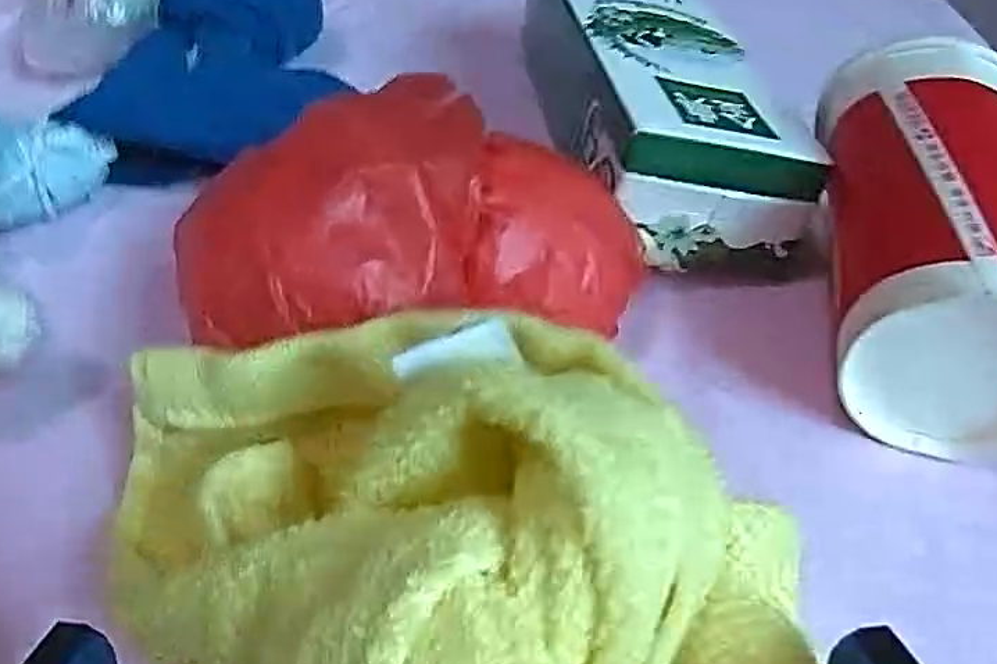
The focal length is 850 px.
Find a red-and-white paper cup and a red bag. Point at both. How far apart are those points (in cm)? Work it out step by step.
Red-and-white paper cup: pixel (942, 139), depth ≈ 15.6 cm
Red bag: pixel (386, 202), depth ≈ 14.3 cm
Gap in the image plane ≈ 11.7 cm
Depth gap = 15.6 - 14.3 = 1.3 cm
Total distance = √(gap in the image plane² + depth gap²) = √(11.7² + 1.3²) = 11.8 cm
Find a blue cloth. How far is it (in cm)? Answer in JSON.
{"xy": [208, 89], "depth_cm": 22.0}
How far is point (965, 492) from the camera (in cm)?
16.3
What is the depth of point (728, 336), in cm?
19.4
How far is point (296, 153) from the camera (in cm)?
14.9
